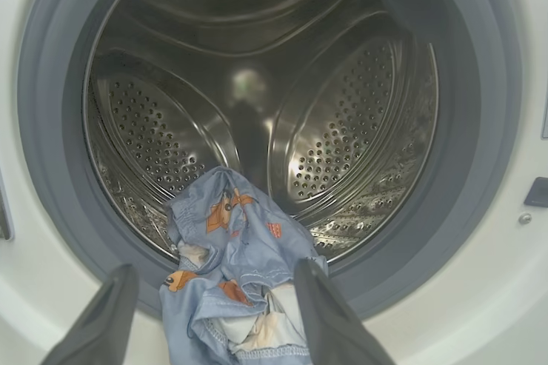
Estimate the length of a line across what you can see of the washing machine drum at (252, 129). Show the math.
Real size: about 32.4 cm
Edge pixels: (21, 124), (512, 135)
Size in pixels = sqrt((512 - 21)^2 + (135 - 124)^2) = 491 px
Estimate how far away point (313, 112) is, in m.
0.59
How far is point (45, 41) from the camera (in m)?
0.21
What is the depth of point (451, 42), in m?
0.23
